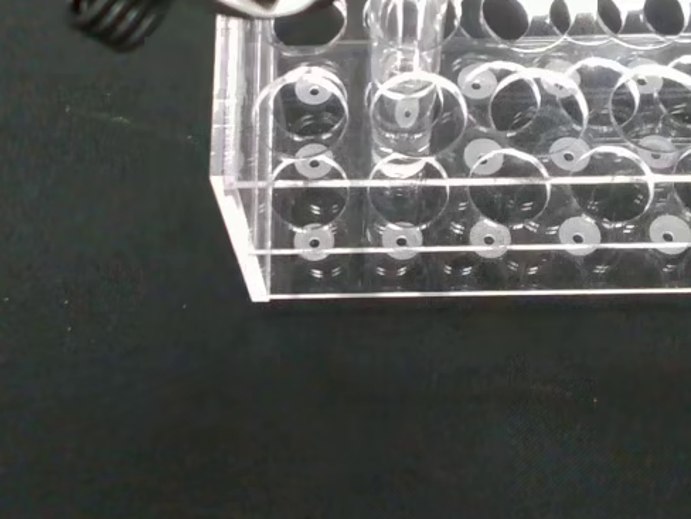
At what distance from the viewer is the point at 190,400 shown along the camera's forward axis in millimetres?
227

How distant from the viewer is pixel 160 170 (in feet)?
0.82

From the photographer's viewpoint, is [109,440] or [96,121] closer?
[109,440]

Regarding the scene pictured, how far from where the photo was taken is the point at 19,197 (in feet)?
0.81

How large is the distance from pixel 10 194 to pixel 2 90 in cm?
3.6

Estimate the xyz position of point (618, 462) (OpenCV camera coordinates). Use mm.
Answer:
(68, 51, 221)

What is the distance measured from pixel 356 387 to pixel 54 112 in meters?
0.12

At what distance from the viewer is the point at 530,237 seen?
0.23 meters

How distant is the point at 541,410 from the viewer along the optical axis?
0.23 metres

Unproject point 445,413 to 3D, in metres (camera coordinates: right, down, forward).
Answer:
(0.026, 0.040, 0.226)

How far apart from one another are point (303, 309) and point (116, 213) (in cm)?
6.1

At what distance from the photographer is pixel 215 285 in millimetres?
238

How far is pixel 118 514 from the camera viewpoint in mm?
217

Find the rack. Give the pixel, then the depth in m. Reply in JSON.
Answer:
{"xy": [510, 204], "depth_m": 0.236}

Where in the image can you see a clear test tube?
[408, 34]

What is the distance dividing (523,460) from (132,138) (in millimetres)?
143

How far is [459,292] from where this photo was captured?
0.24 m
